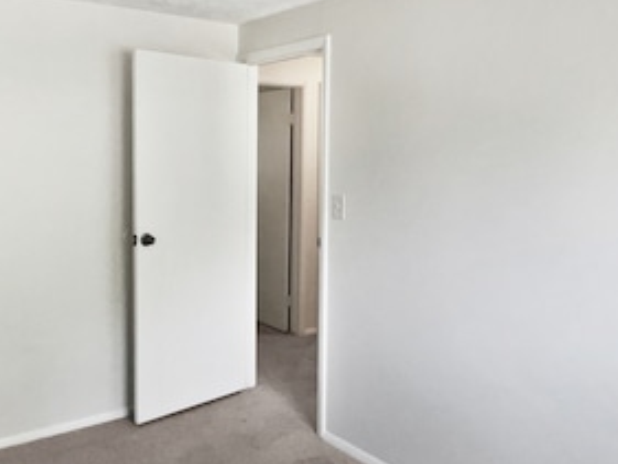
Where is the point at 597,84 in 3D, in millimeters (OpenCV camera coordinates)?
(849, -423, 2283)

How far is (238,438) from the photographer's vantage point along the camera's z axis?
338 cm

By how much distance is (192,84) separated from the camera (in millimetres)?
3656

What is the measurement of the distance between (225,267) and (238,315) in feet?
0.97

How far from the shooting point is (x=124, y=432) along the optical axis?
3427 mm

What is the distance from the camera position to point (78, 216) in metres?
3.41

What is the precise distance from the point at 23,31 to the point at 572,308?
2.52 meters

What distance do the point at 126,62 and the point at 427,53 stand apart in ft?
4.96

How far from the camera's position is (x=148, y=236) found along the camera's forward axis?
137 inches

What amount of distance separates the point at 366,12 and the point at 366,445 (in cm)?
185

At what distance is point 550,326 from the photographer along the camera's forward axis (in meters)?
2.40

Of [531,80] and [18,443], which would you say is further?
[18,443]

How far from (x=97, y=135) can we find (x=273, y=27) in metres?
1.01

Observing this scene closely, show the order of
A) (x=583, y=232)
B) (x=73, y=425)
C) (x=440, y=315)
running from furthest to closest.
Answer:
(x=73, y=425), (x=440, y=315), (x=583, y=232)

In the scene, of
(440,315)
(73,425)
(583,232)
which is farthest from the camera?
(73,425)

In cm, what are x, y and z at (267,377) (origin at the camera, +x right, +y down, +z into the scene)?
(-27, 91, 440)

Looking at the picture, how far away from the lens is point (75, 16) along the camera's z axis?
3364 millimetres

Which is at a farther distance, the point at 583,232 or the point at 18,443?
the point at 18,443

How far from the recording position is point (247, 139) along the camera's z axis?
3949 millimetres

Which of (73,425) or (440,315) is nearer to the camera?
(440,315)

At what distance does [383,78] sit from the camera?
303 centimetres

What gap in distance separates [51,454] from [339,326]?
1441 mm

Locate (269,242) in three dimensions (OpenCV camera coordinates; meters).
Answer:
(-0.33, 0.11, 5.82)
